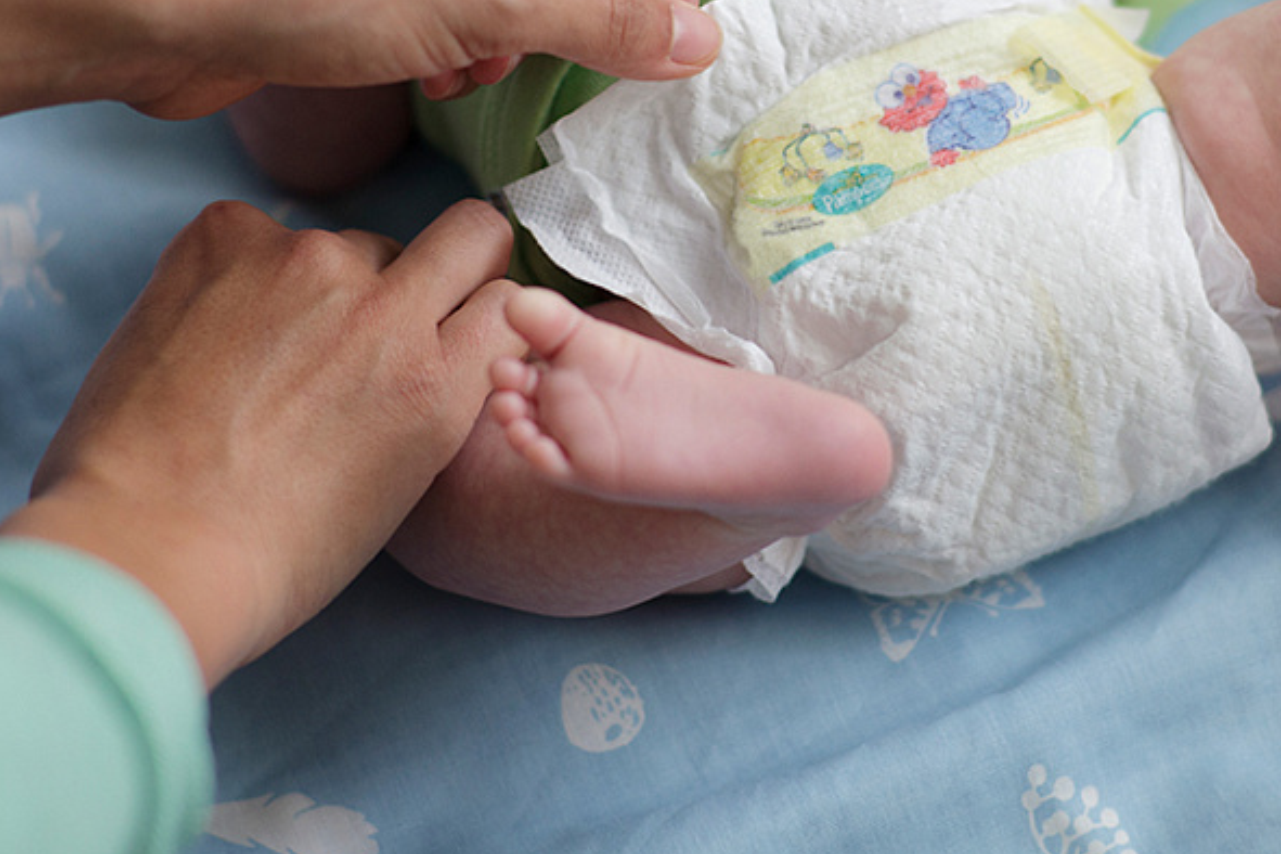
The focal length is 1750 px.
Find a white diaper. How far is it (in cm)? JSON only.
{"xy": [937, 243], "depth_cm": 34.3}
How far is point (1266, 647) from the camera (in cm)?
36.9
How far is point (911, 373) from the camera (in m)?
0.34
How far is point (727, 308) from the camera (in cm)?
36.2
